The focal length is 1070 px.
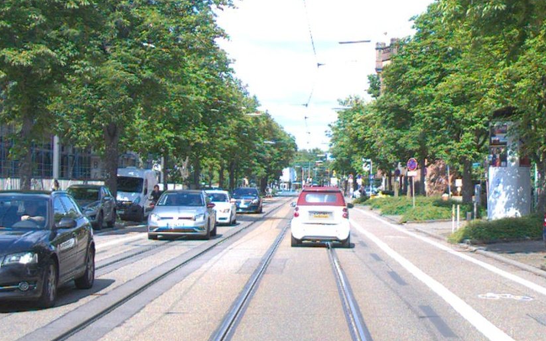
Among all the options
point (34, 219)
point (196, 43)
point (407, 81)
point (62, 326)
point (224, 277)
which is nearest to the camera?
point (62, 326)

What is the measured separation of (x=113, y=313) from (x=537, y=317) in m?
5.23

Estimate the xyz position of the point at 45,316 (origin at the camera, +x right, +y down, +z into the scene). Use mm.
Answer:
(-2696, 1654, 12832)

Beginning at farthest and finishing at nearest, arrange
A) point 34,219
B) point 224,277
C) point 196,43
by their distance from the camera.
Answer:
point 196,43 > point 224,277 > point 34,219

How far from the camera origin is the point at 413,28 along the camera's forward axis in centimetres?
5578

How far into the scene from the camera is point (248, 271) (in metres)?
19.9

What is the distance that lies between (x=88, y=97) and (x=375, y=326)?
32262mm

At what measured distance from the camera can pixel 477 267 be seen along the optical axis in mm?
21739

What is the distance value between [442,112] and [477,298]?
1420 inches

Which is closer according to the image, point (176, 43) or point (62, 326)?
point (62, 326)

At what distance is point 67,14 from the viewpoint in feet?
116

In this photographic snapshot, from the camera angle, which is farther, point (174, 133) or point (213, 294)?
point (174, 133)

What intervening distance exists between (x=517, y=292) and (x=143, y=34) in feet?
99.6

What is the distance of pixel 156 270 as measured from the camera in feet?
65.2

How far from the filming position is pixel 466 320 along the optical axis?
1291cm

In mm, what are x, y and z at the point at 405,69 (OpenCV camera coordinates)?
(6650, -4796, 53512)

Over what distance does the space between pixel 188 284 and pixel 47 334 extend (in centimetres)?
580

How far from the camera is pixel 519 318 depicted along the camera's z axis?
13147 millimetres

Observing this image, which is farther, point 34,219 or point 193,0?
point 193,0

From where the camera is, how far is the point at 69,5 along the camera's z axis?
3277cm

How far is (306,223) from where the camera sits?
2759 centimetres

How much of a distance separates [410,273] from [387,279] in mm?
1501

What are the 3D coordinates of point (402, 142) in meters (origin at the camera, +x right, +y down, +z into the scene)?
(9.56, -1.94, 78.76)
